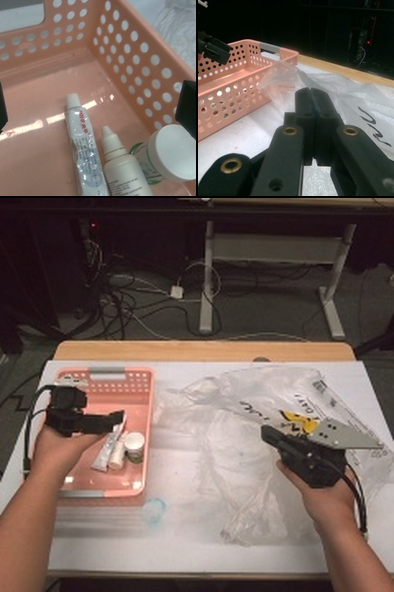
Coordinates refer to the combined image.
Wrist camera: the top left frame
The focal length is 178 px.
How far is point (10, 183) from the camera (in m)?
0.15
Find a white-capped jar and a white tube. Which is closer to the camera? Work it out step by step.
White-capped jar: pixel (176, 153), depth ≈ 12.7 cm
White tube: pixel (82, 143), depth ≈ 15.7 cm
Comparison: 12.7 < 15.7
Closer: white-capped jar
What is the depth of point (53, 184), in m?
0.15
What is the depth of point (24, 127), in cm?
17.2
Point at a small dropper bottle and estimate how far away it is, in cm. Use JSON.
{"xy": [122, 163], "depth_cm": 14.1}
